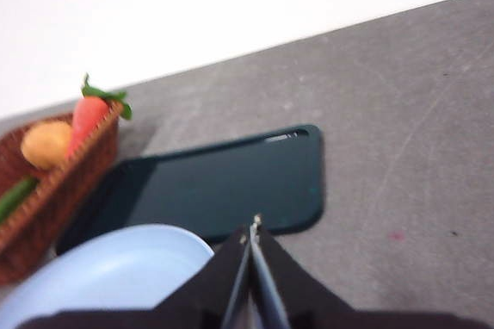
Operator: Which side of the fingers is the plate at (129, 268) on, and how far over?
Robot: left 10.5 centimetres
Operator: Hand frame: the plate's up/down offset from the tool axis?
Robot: down 13.6 centimetres
